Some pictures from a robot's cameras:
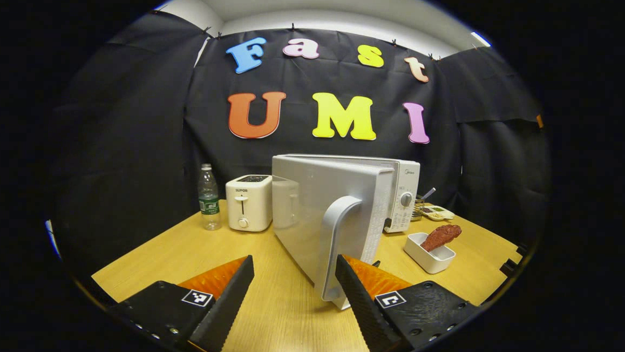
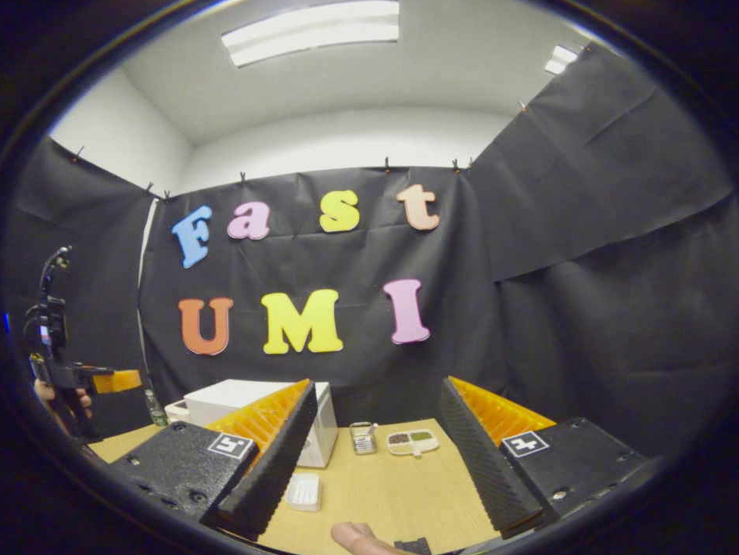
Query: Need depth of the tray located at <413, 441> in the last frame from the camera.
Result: Roughly 66.5 centimeters.
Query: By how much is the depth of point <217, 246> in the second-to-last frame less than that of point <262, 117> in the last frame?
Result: 145.4 centimeters.
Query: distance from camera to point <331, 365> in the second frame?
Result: Roughly 104.4 centimeters.
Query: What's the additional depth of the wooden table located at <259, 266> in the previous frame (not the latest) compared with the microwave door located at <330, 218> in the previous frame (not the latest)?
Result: Roughly 13.6 centimeters.
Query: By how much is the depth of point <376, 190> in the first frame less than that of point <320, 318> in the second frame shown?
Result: 95.4 centimeters.
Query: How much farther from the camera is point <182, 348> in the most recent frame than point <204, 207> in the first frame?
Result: 56.6 centimeters.
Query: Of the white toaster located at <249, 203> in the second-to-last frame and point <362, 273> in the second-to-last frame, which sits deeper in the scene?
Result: The white toaster located at <249, 203> in the second-to-last frame.
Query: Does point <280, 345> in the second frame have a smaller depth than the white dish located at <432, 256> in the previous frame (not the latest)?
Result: Nope.
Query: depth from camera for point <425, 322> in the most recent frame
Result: Roughly 111.2 centimeters.
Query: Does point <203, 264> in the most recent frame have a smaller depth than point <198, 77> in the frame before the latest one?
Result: Nope.
